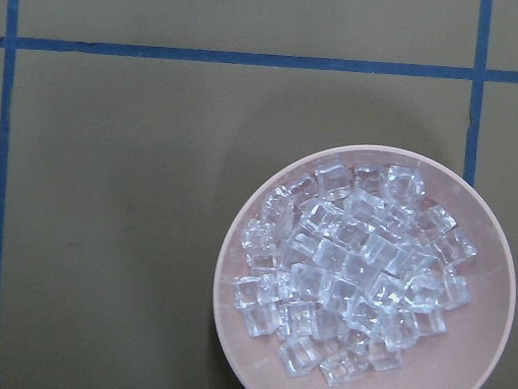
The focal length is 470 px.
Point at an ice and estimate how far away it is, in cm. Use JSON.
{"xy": [262, 318], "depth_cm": 36.0}
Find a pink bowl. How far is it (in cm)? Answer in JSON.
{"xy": [458, 359], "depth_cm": 34.1}
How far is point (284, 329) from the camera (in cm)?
36.4
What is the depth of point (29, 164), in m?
0.41
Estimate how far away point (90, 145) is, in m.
0.41
